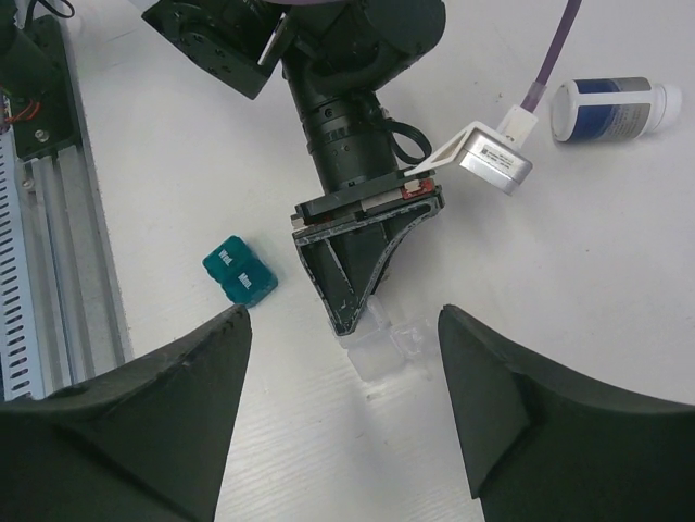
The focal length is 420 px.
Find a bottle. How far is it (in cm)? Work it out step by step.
Location: (611, 109)
Edge pixels: (615, 78), (617, 139)
Span in the image = √((617 − 615)² + (139 − 78)²) = 61 px
Real span ≈ 4.9 cm
Depth = focal length × real span / span in the image = 420 × 4.9 / 61 = 33.7 cm
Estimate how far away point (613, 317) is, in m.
0.34
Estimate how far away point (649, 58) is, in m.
0.40
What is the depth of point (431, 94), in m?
0.42
